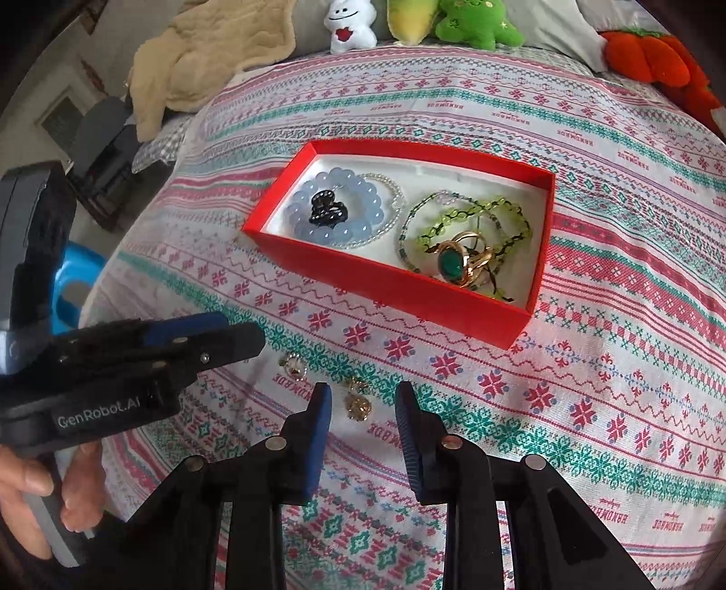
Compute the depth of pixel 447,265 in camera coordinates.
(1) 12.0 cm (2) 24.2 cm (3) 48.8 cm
(1)
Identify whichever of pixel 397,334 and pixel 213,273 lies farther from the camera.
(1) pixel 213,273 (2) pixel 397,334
(1)
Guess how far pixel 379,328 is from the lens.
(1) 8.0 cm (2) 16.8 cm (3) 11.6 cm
(2)
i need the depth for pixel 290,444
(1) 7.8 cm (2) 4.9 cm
(1)
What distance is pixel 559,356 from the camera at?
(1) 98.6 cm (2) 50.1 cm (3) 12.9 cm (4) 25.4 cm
(3)
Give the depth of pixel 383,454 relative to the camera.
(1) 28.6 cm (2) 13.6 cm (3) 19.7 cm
(2)
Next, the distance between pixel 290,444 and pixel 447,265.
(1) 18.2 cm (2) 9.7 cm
(2)
